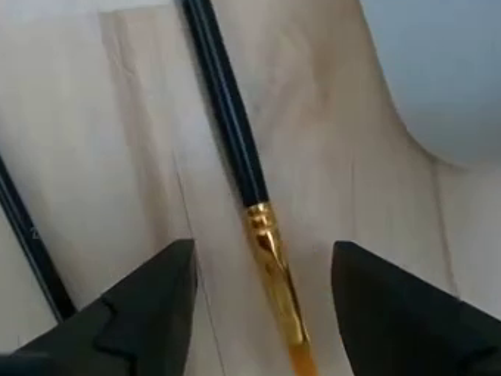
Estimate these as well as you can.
For the jaws to reach the gold-ferruled paintbrush seen at (240, 168), they need to travel 0.6 centimetres to the left, 1.9 centimetres up and 0.8 centimetres forward.
